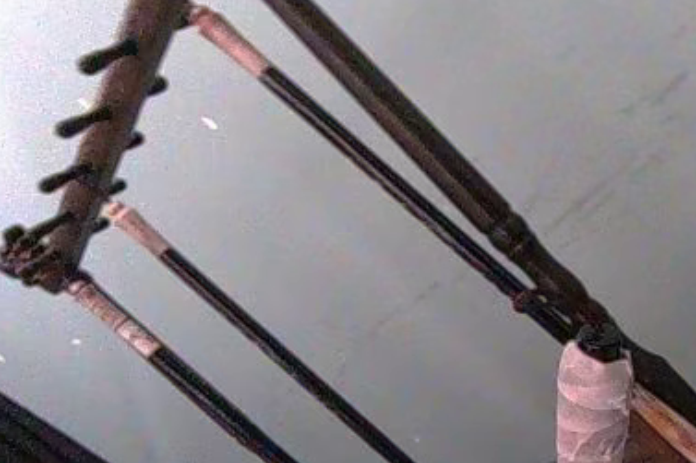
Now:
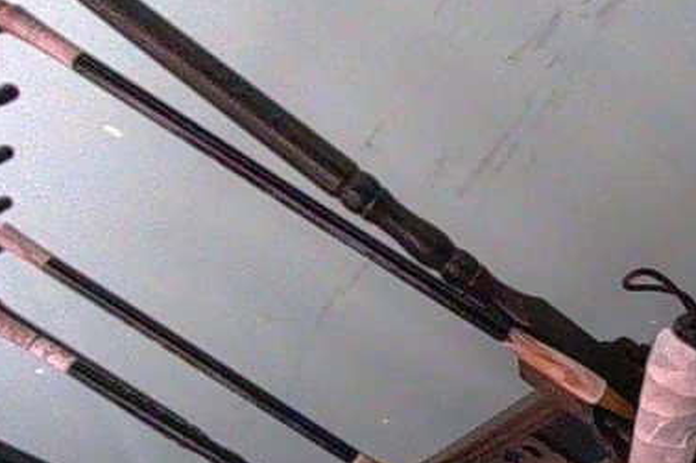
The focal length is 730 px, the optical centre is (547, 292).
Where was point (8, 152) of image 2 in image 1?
[138, 138]
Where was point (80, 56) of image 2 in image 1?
[269, 69]
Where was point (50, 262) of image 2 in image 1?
[167, 252]
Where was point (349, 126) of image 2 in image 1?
hidden
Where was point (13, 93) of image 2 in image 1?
[163, 84]
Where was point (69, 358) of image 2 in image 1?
[153, 344]
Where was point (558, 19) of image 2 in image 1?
[681, 81]
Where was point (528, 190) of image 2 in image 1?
[616, 238]
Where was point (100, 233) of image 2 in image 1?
[173, 218]
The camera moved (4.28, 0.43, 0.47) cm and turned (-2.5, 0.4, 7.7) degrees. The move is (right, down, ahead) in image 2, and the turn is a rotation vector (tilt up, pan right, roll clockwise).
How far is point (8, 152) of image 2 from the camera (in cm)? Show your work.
Same point in image 1: (138, 138)
Lens distortion: too large to triangulate
Depth ≈ 31.7 cm
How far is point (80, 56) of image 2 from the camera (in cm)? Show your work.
Same point in image 1: (269, 69)
Lens distortion: small
Without the rotation = (269, 69) rotated by (2.5, -0.4, -7.7) degrees = (229, 74)
Shift in x = 229 - 80 = 149 px
Pixels from centre = 229 - 547 = -318 px
Depth = (focal length · move right - pixels from centre · move ahead) / shift = (730 · 4.28 - (-318) · 0.47) / 149 = (3124.4 - (-149.46)) / 149 = 3273.86 / 149 = 22.0 cm
